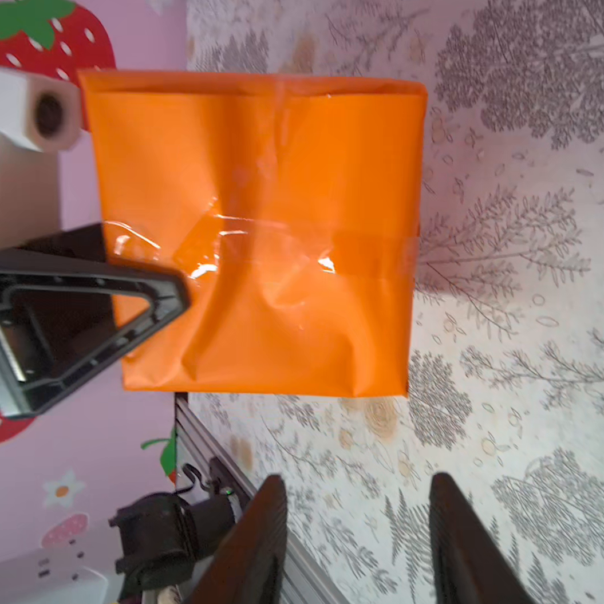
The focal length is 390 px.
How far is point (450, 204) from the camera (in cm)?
25.1
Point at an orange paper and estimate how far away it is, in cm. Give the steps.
Pixel: (259, 176)
Edge pixels: (243, 392), (254, 75)
Apparent span = sqrt((254 - 243)**2 + (392 - 75)**2) = 317 px
Real span ~ 12.9 cm
Distance from the camera = focal length * real span / apparent span = 390 * 12.9 / 317 = 15.9 cm
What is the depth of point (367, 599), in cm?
33.2
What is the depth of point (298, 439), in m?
0.411
